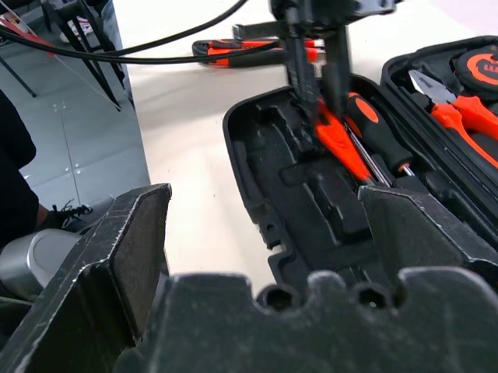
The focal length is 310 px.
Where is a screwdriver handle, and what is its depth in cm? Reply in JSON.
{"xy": [367, 123], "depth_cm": 23.9}
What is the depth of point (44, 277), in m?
0.318
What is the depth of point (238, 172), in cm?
21.7
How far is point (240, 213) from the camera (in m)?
0.228
